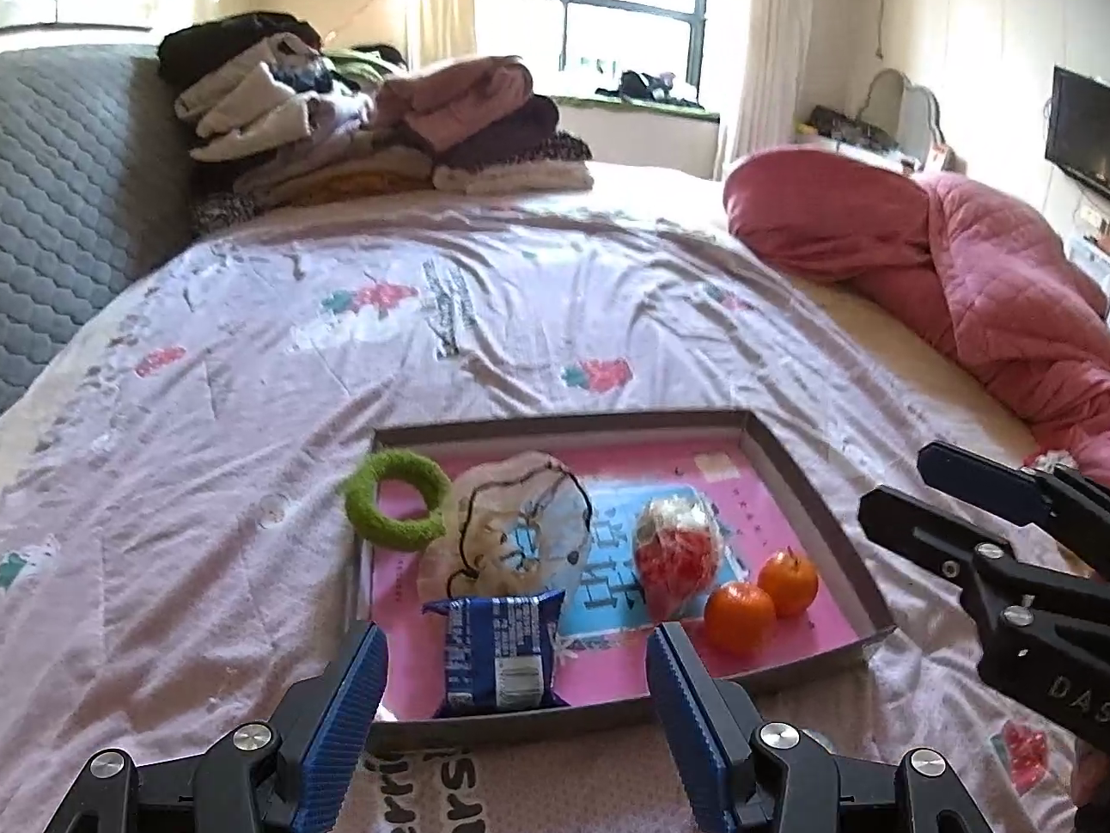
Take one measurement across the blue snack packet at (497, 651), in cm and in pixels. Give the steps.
Real span ≈ 5.5 cm
Endpoints: (493, 597), (503, 712)
Apparent span = √((503 - 493)² + (712 - 597)²) = 115 px
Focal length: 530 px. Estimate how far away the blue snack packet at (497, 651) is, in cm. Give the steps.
Distance = focal length × real span / apparent span = 530 × 5.5 / 115 = 25.3 cm
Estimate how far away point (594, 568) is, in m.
0.319
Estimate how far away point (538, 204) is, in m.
0.956
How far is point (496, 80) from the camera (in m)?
0.924
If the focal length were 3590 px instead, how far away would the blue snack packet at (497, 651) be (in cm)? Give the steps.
Distance = focal length × real span / apparent span = 3590 × 5.5 / 115 = 171.7 cm
